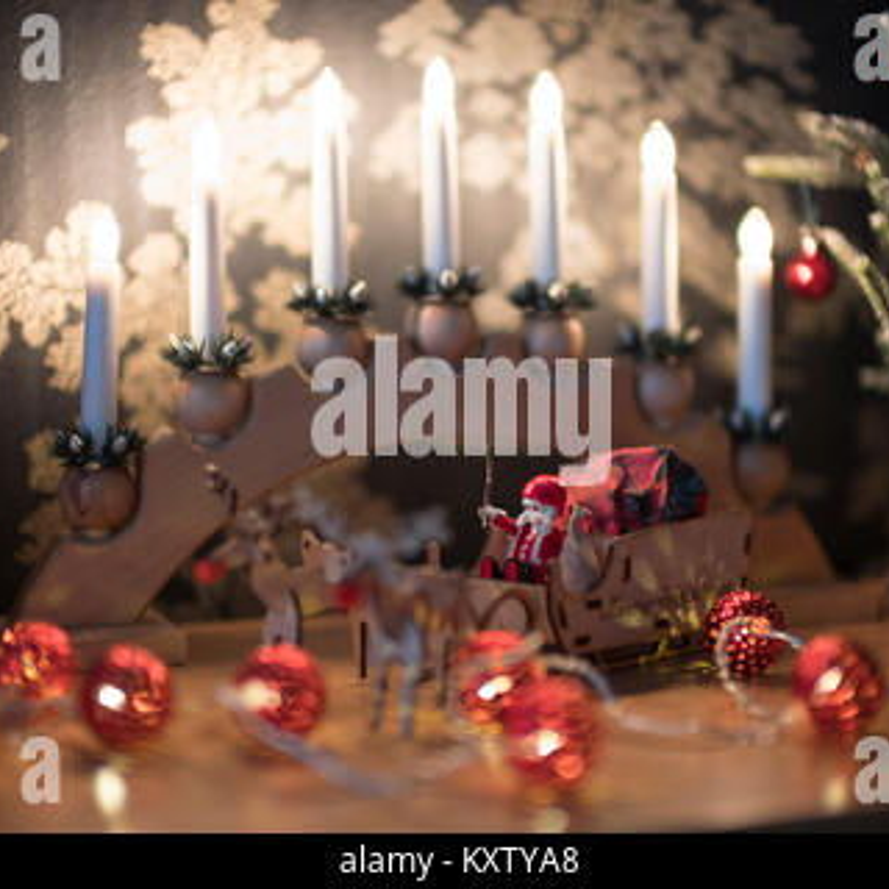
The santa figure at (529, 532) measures 4.0 cm across.
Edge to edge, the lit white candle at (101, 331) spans 1.6 cm.
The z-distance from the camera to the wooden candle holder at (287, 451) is 100.1 cm.
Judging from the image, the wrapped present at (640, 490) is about 6.2 cm long.
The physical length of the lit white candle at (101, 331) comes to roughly 10.7 cm.
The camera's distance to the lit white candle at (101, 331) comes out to 97.8 cm.
